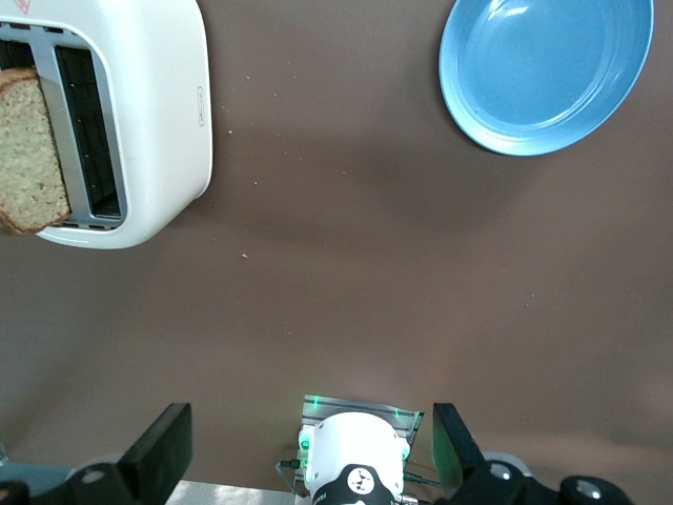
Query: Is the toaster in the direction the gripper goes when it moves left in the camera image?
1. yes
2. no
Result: 1. yes
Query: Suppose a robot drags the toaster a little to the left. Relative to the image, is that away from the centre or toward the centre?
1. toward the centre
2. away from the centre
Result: 2. away from the centre
